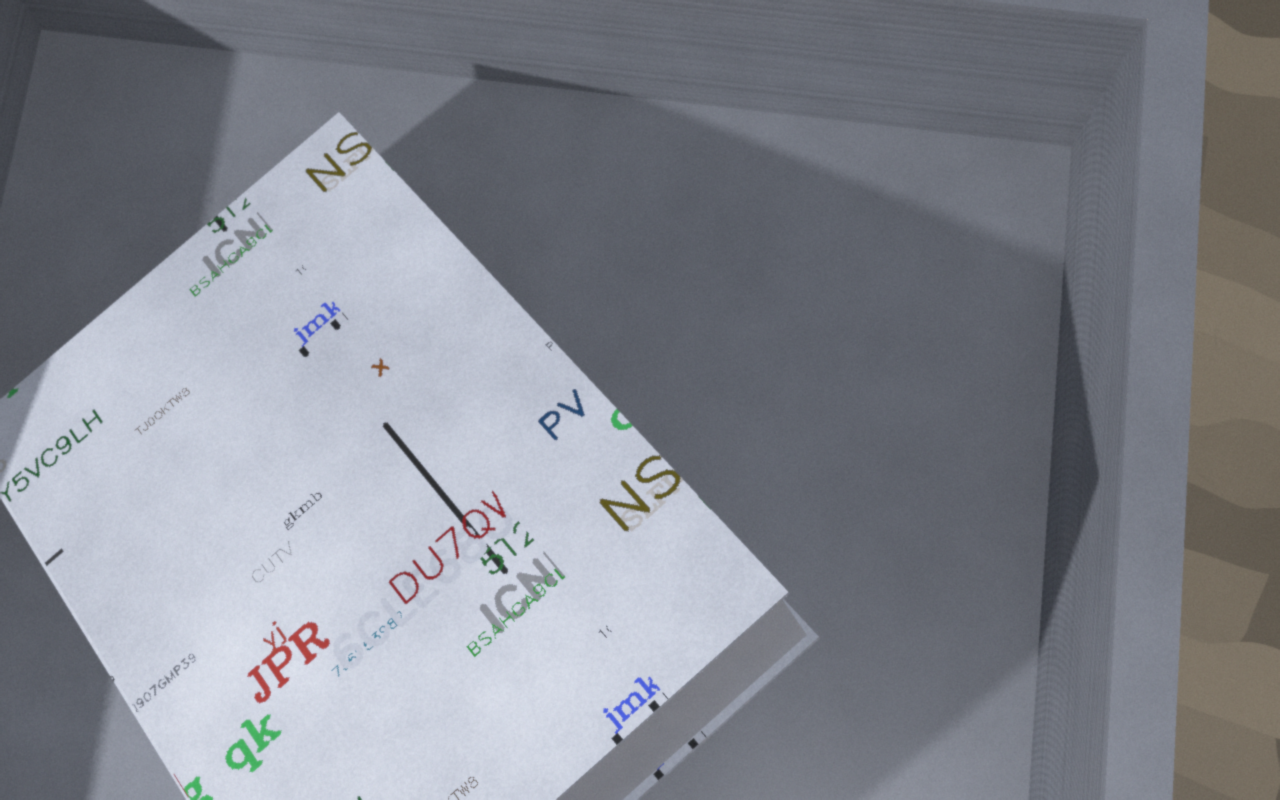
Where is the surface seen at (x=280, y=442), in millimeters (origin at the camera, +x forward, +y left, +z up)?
(387, 78, -9)

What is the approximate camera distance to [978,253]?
0.455 metres

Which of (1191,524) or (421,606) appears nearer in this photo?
(421,606)

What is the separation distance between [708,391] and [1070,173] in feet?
0.364

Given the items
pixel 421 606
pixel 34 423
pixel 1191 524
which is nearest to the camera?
pixel 421 606

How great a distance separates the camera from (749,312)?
17.76 inches

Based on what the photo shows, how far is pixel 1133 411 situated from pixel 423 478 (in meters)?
0.149

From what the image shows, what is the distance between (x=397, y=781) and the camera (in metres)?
0.343

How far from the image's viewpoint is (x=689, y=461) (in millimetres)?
441

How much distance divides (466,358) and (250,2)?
12.2 centimetres

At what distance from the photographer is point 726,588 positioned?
1.113ft

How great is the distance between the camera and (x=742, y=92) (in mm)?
455

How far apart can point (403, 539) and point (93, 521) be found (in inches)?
3.04

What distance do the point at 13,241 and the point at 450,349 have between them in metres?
0.143

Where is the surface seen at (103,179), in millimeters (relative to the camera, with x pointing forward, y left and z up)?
(460, 139, 57)

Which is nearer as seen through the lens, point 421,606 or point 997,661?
point 421,606

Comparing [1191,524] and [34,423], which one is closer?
[34,423]

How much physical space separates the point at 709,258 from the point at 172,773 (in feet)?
0.607

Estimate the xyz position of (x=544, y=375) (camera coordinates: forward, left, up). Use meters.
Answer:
(0.373, 0.020, 0.005)

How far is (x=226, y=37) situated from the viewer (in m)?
0.461

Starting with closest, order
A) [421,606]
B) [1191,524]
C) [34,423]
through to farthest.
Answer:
[421,606]
[34,423]
[1191,524]

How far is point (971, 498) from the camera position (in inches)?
17.28

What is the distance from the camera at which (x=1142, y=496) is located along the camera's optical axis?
36.6 cm
